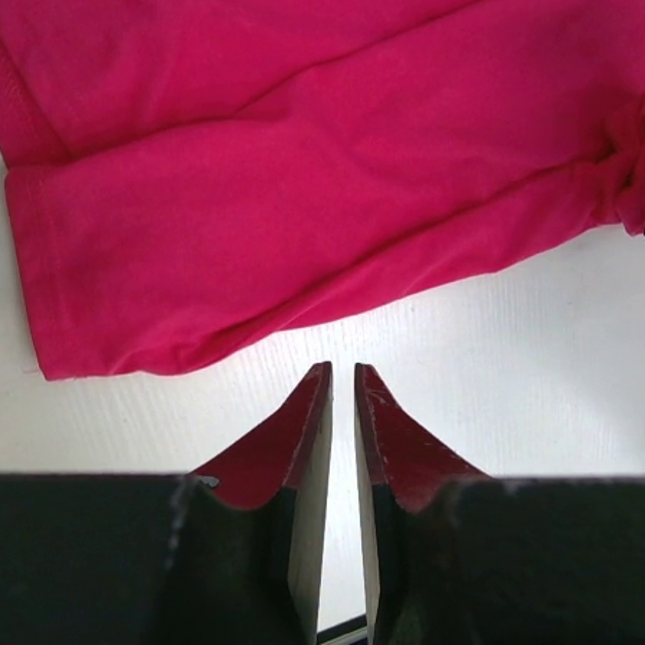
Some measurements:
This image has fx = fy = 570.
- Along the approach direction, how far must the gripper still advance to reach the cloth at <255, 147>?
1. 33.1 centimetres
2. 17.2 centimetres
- 2
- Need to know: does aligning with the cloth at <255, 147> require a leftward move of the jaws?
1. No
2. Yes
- 2
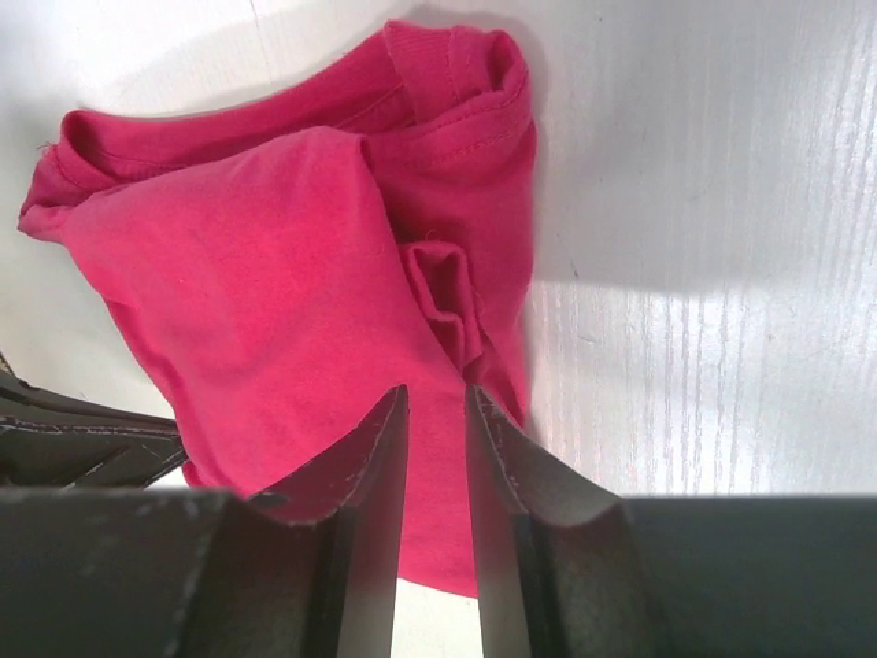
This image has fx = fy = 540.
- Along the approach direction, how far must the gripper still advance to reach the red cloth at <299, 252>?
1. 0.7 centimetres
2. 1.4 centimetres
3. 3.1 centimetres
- 3
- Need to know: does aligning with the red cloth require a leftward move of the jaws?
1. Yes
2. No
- 1
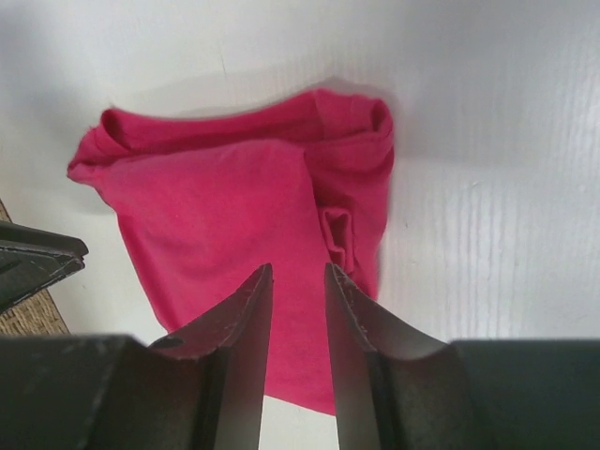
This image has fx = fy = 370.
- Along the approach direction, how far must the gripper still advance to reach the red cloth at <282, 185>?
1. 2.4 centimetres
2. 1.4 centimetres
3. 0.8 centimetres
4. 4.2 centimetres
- 4
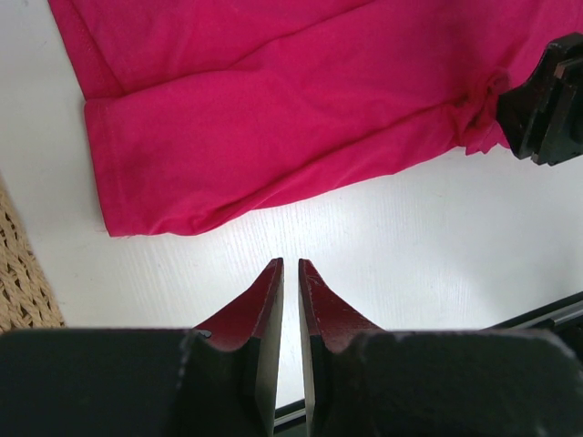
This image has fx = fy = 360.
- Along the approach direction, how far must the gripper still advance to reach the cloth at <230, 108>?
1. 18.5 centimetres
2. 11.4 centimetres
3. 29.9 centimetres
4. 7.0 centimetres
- 1
